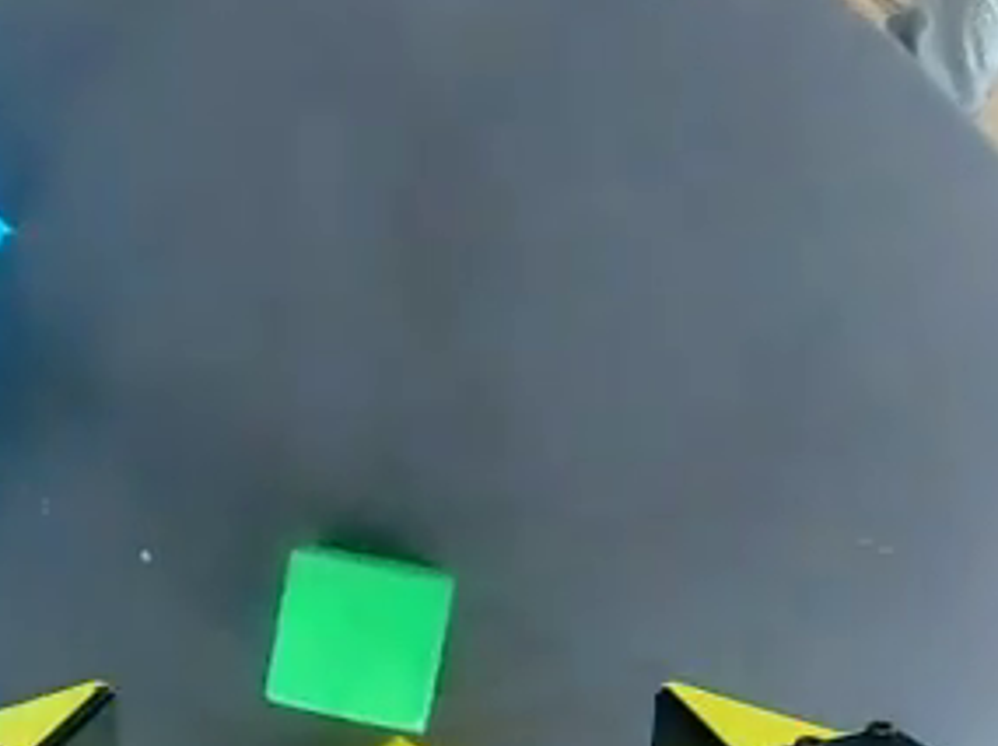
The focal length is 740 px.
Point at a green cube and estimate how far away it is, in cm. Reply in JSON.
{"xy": [362, 628], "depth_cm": 12.9}
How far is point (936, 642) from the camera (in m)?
0.146
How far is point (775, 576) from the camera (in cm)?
15.1
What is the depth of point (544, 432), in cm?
15.8
